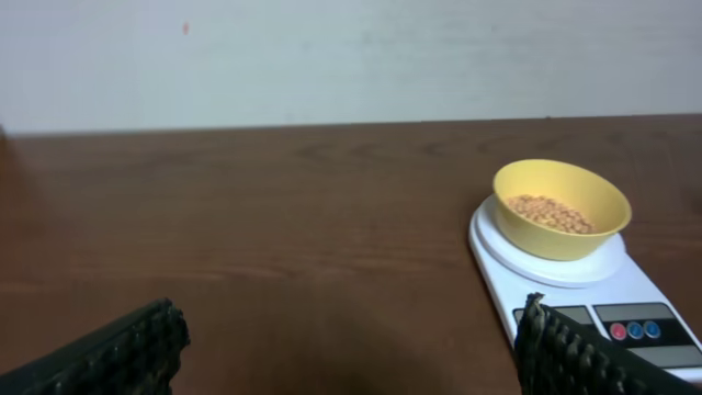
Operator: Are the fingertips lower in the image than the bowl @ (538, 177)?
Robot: yes
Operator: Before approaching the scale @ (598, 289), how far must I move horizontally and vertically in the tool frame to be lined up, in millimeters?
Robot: 223 right and 144 down
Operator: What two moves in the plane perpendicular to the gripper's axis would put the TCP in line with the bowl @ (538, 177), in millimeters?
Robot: 198 right and 76 down
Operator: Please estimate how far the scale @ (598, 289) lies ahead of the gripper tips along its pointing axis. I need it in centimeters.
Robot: 18.3
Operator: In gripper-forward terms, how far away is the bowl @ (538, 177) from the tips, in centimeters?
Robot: 28.3
